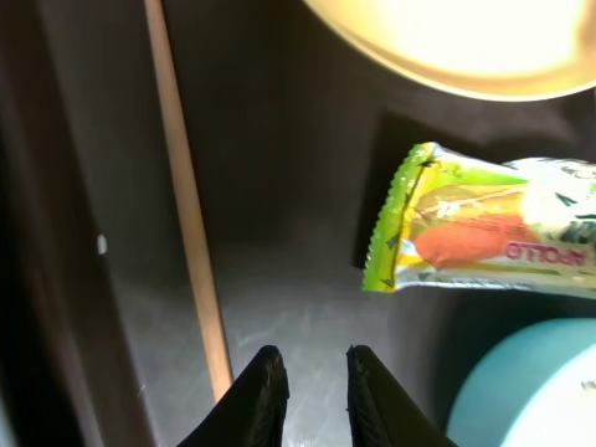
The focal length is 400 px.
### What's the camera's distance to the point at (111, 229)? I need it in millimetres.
The point at (111, 229) lies at roughly 140 millimetres from the camera.

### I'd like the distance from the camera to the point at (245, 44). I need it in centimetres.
Looking through the camera, the point at (245, 44) is about 14.2 centimetres away.

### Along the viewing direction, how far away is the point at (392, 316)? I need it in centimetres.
Relative to the camera, the point at (392, 316) sits at a depth of 15.1 centimetres.

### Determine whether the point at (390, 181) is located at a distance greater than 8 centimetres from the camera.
yes

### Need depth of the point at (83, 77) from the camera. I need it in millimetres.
The estimated depth of the point at (83, 77) from the camera is 137 millimetres.

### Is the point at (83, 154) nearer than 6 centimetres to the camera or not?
no

